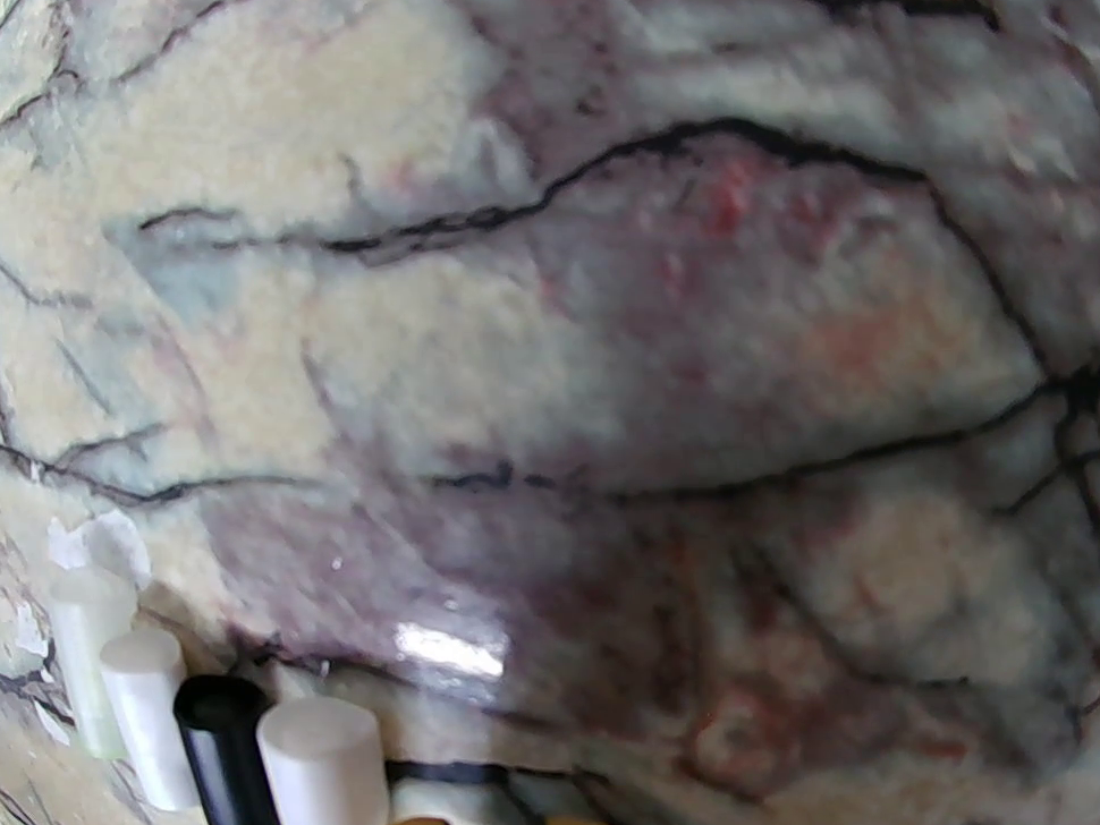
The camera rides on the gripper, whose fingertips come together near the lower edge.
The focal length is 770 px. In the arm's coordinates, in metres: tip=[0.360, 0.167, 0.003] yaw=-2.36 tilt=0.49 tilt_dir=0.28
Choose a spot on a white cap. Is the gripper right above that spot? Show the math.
White cap: pixel (322, 749)
Where the gripper would land: (523, 781)
Offset right in the image ≈ -0.024 m
Offset up in the image ≈ 0.006 m
Image right, in the arm's axes = (cos(yaw), sin(yaw)) = (cos(-2.36), sin(-2.36)) = (-0.710, -0.704)
Image up, in the arm's axes = (-sin(yaw), cos(yaw)) = (0.704, -0.710)
Move = offset right × image right + offset up × image up = -0.024 × (-0.710, -0.704) + 0.006 × (0.704, -0.710) = (0.021, 0.013) m
New position = tip + move = (0.360, 0.167) + (0.021, 0.013) = (0.381, 0.180) m
Distance to move = √(0.021² + 0.013²) = 0.025 m
Lined up (within 0.02 m)? 0.025 ≥ 0.02, so no
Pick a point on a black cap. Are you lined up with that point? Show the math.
Black cap: pixel (216, 708)
Where the gripper would land: (523, 781)
Offset right in the image ≈ -0.046 m
Offset up in the image ≈ 0.002 m
Image right, in the arm's axes = (cos(yaw), sin(yaw)) = (cos(-2.36), sin(-2.36)) = (-0.710, -0.704)
Image up, in the arm's axes = (-sin(yaw), cos(yaw)) = (0.704, -0.710)
Move = offset right × image right + offset up × image up = -0.046 × (-0.710, -0.704) + 0.002 × (0.704, -0.710) = (0.034, 0.031) m
New position = tip + move = (0.360, 0.167) + (0.034, 0.031) = (0.394, 0.198) m
Distance to move = √(0.034² + 0.031²) = 0.046 m
Lined up (within 0.02 m)? 0.046 ≥ 0.02, so no
